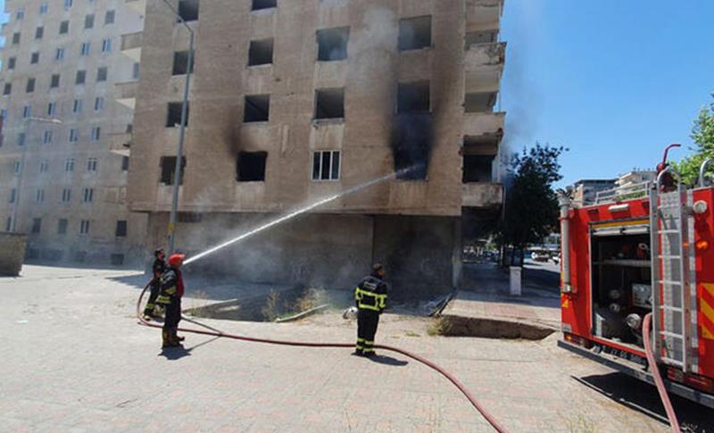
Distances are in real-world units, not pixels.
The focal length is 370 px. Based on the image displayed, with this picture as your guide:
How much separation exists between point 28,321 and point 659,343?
33.5ft

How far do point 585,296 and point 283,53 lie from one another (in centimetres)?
1602

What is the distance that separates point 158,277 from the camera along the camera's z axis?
812 centimetres

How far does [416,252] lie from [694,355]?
39.2ft

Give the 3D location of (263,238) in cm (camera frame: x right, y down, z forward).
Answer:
(-421, 101, 1691)

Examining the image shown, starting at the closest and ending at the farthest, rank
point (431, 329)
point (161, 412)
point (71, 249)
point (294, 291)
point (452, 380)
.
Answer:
point (161, 412)
point (452, 380)
point (431, 329)
point (294, 291)
point (71, 249)

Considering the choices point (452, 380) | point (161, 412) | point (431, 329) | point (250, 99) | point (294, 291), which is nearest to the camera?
point (161, 412)

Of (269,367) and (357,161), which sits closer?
(269,367)

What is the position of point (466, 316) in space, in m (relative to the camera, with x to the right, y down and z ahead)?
(2.42, 2.22, 8.30)

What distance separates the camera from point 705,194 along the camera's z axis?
356 centimetres

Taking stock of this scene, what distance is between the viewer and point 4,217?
3525cm

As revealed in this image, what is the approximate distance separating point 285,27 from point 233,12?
3.05m

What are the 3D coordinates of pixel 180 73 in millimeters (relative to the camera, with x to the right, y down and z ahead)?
(-9051, -7332, 19219)

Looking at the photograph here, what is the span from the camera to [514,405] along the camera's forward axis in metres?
4.11

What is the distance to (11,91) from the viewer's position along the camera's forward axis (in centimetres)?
3647

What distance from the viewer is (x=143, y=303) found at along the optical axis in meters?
10.1

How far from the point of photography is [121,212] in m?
30.3

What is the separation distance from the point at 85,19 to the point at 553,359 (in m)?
45.2

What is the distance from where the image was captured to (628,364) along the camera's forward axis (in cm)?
421

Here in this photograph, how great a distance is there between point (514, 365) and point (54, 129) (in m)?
42.1

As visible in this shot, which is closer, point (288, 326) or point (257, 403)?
point (257, 403)

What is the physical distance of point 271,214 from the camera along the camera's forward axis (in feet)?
54.5

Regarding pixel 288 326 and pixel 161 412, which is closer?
pixel 161 412
